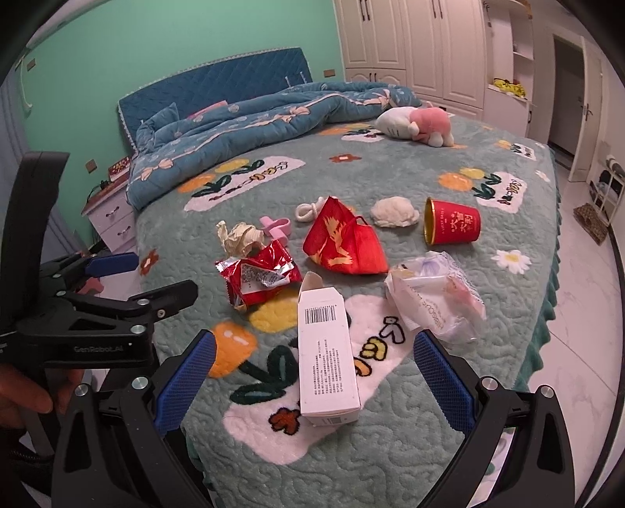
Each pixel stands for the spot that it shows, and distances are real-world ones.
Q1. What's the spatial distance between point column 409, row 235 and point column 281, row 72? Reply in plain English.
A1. Point column 281, row 72 lies at a distance from point column 409, row 235 of about 224.4 centimeters.

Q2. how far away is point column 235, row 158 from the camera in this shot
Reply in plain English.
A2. Point column 235, row 158 sits 76.0 centimeters from the camera.

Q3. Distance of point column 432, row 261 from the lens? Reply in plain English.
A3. The camera's distance to point column 432, row 261 comes out to 24.1 centimeters.

